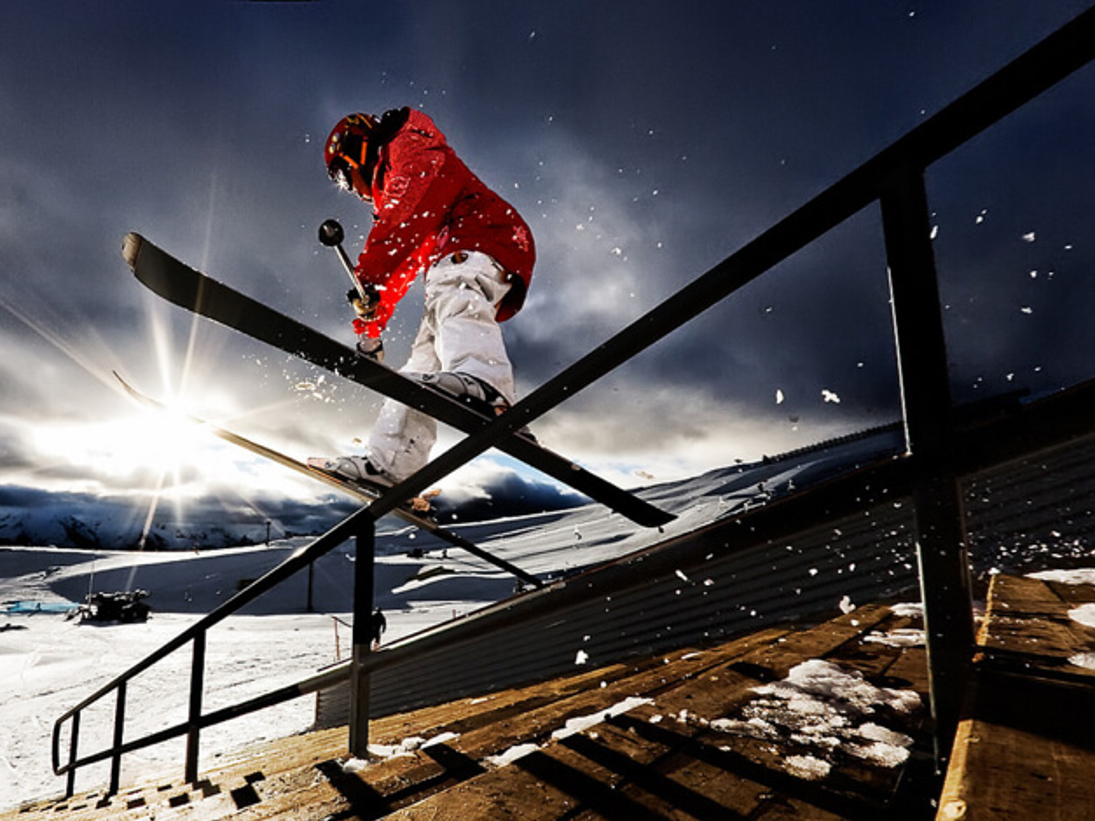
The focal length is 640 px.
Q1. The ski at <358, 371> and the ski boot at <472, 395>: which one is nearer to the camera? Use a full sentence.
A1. Checking the ski at <358, 371> against the ski boot at <472, 395>, the one with less depth is the ski.

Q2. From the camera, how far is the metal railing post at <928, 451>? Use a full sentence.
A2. Along the camera's viewing axis, the metal railing post at <928, 451> is 0.82 m out.

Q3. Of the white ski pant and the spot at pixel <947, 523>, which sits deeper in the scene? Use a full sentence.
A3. Out of the white ski pant and the spot at pixel <947, 523>, the one further from the camera is the white ski pant.

